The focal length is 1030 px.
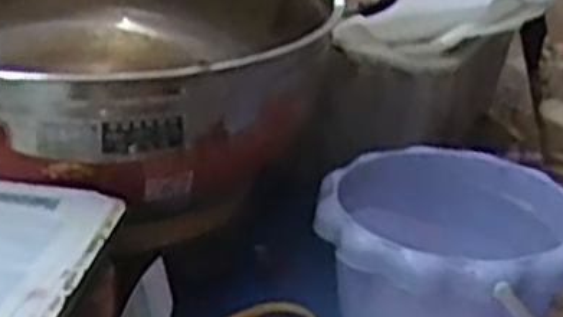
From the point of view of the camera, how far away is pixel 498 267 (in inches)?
21.12

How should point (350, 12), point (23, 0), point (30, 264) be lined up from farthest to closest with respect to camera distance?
1. point (23, 0)
2. point (350, 12)
3. point (30, 264)

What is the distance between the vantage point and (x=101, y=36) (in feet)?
2.45

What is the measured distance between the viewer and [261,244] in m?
0.74

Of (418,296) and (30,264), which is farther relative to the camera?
(418,296)

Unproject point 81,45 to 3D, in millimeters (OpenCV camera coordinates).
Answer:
(-145, -82, 745)

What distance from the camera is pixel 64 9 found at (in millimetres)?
762

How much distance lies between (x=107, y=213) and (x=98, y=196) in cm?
1.4

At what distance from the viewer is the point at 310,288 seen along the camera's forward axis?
2.471 feet

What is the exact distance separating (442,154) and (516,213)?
0.06 m

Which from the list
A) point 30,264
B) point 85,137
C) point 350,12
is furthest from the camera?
point 350,12

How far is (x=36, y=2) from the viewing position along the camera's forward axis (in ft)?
2.50

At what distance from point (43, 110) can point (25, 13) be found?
10.57 inches

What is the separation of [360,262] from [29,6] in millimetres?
352

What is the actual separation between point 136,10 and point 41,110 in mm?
249

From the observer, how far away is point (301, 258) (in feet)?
2.46

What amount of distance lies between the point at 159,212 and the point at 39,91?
0.11 m

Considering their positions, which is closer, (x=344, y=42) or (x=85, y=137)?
(x=85, y=137)

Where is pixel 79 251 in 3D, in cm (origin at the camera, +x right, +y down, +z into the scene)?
(-9.5, 4.4, 48.3)

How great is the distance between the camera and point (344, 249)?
564mm

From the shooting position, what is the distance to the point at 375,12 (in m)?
0.67

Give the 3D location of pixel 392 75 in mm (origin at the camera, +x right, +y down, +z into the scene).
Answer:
(78, -59, 747)

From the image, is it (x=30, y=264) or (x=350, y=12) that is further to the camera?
(x=350, y=12)
